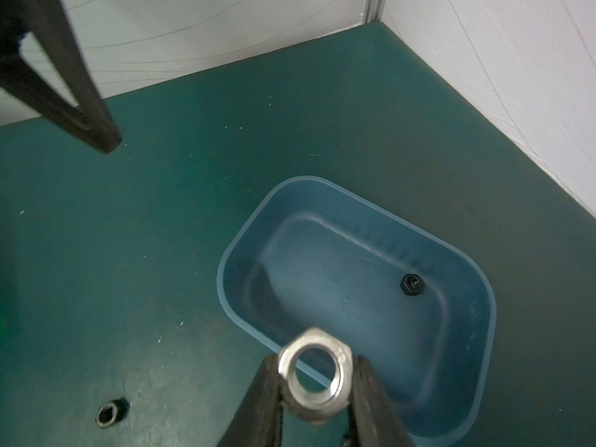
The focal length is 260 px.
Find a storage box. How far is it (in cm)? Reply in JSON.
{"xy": [331, 199], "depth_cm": 31.1}
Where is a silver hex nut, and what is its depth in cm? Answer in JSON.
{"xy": [315, 375], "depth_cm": 20.0}
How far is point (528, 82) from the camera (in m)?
0.40
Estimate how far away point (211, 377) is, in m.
0.26
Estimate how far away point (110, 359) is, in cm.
26.0
